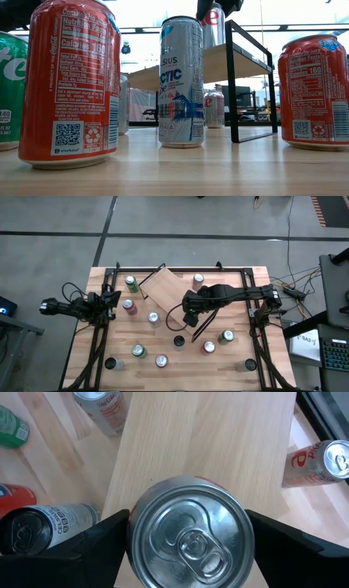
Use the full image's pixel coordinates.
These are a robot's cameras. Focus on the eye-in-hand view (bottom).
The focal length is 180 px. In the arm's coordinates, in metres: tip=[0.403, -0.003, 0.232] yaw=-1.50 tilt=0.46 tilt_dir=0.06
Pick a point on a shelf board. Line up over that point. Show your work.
Shelf board: pixel (207, 441)
Spot straight below the gripper: (190, 518)
Gap right in the picture ≈ 0.029 m
Gap up in the picture ≈ 0.083 m
Picture right, in the arm's axes = (cos(yaw), sin(yaw)) = (cos(-1.50), sin(-1.50)) = (0.071, -0.997)
Picture up, in the arm's axes = (-sin(yaw), cos(yaw)) = (0.997, 0.071)
Move = gap right × picture right + gap up × picture up = 0.029 × (0.071, -0.997) + 0.083 × (0.997, 0.071) = (0.085, -0.023) m
Target = tip + move = (0.403, -0.003) + (0.085, -0.023) = (0.488, -0.026) m
Length of the move = √(0.085² + (-0.023)²) = 0.088 m
Lined up to begin with (within 0.02 m)? 0.088 ≥ 0.02, so no
